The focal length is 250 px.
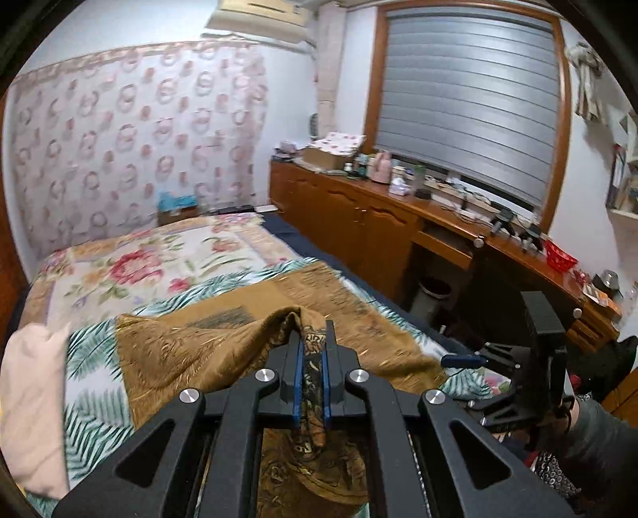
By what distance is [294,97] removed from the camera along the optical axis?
182.2 cm

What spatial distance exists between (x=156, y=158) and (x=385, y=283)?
1.819 metres

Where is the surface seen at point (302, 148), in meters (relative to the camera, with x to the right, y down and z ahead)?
(-0.085, -0.976, 1.834)

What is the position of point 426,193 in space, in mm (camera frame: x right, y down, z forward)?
(715, -469, 1387)

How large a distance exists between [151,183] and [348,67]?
1.817 metres

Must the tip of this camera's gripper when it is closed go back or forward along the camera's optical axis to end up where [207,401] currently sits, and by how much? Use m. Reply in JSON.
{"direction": "back", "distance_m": 0.065}

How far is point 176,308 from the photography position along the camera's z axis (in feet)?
1.097

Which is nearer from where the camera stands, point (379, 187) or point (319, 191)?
point (379, 187)

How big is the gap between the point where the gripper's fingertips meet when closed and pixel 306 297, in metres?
0.264

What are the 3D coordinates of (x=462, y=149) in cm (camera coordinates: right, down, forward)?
(94.0, -74.4, 120.4)

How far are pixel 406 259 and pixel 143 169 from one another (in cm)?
187.9

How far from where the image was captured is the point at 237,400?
0.207 feet

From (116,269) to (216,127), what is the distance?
4.428ft

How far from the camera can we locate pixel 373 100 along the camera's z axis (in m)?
1.516

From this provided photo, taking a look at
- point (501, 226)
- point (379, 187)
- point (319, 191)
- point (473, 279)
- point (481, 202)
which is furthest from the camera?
point (319, 191)

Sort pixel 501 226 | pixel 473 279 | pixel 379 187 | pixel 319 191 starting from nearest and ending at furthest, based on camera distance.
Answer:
pixel 473 279 < pixel 501 226 < pixel 379 187 < pixel 319 191

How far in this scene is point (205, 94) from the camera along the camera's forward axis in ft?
4.523

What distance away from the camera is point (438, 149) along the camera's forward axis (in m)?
1.336

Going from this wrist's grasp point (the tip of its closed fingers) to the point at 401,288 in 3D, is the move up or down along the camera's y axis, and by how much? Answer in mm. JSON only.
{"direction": "down", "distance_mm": 83}

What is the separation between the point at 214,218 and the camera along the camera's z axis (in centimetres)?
134.5

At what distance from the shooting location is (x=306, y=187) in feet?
5.770

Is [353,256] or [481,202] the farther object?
[353,256]

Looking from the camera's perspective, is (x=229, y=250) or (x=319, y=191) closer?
(x=229, y=250)

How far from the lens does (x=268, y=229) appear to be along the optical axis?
4.254 ft

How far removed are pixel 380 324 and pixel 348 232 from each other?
49.61 inches

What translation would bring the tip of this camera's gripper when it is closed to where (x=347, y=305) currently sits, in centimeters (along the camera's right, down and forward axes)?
(5.4, 2.3, 24.5)

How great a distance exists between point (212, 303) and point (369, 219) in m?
1.198
